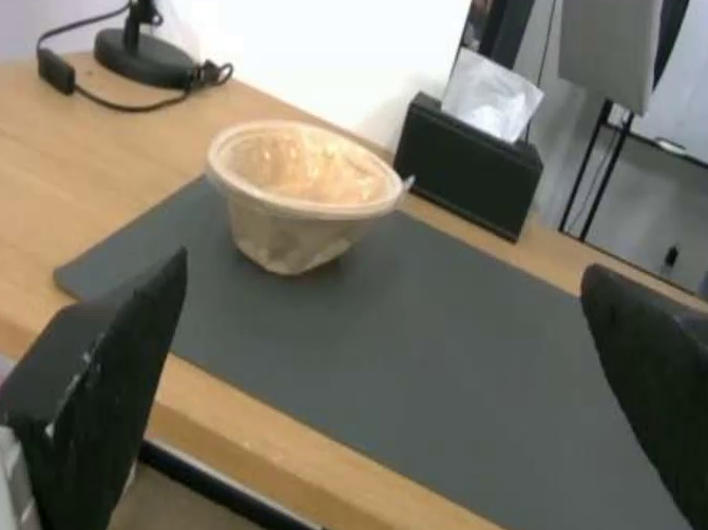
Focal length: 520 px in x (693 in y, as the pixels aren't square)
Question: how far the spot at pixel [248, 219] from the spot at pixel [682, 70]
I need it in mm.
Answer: 2747 mm.

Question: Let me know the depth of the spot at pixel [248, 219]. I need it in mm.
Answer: 413 mm.

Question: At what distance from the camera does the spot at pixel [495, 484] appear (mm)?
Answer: 342 mm.

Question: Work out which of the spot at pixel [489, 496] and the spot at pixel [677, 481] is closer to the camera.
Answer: The spot at pixel [677, 481].

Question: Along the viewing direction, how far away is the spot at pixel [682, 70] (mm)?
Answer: 2491 mm.

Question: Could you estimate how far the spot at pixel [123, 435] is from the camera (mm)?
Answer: 98 mm.

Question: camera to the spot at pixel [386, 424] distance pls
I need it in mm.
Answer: 351 mm.

